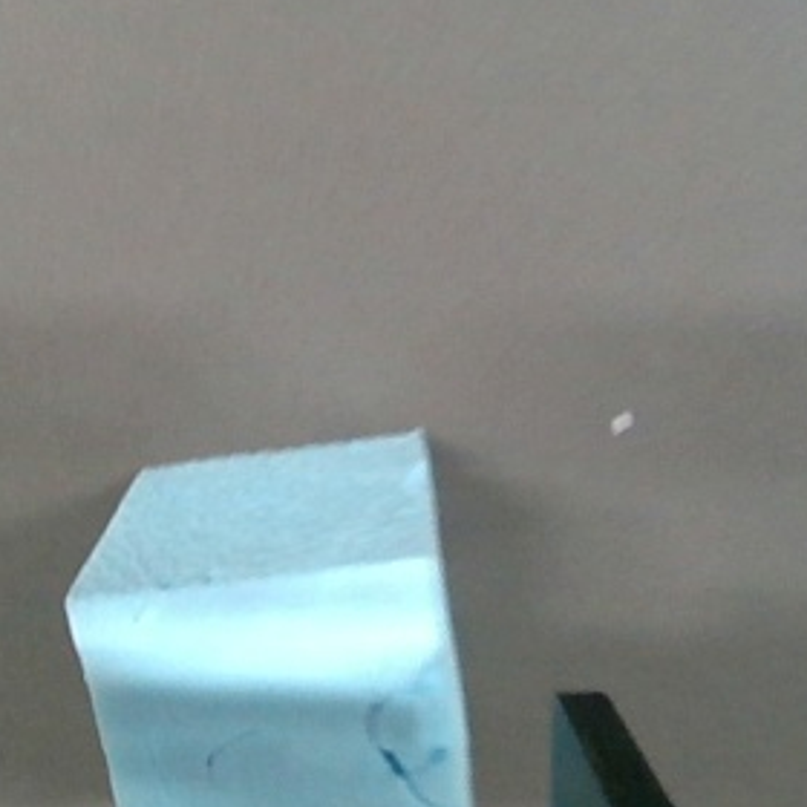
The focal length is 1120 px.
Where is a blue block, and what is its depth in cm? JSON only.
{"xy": [257, 600], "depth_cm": 16.9}
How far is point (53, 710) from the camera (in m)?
0.245
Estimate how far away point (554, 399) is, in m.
0.220
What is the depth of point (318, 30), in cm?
20.7
